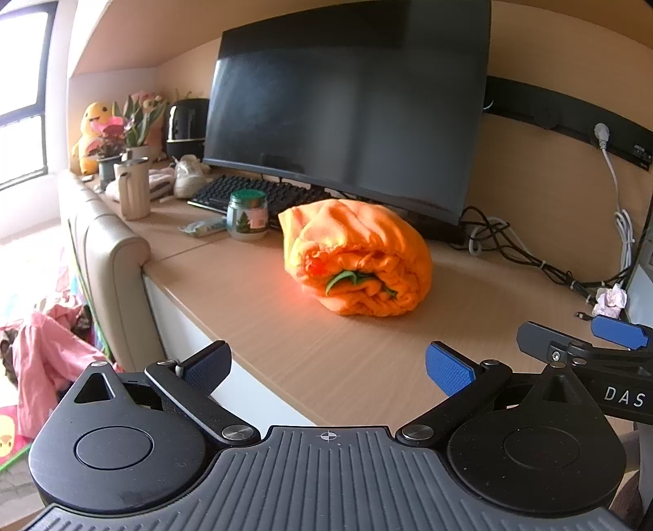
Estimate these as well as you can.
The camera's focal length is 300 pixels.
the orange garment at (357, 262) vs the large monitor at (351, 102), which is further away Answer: The large monitor
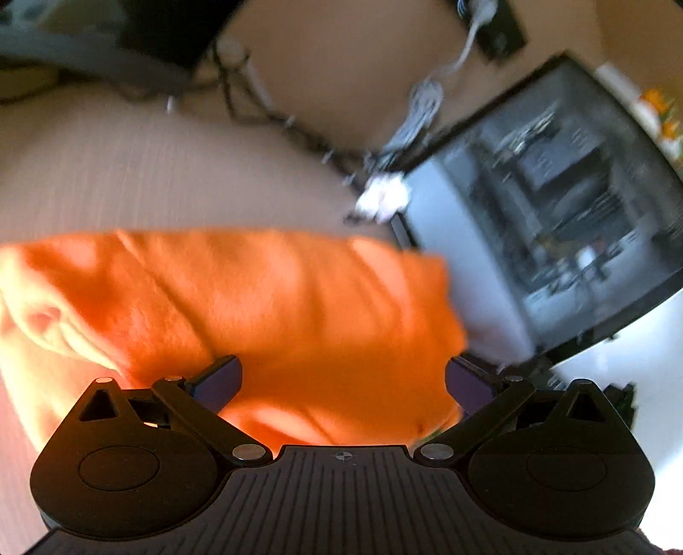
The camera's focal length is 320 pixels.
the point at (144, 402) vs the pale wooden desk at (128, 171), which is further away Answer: The pale wooden desk at (128, 171)
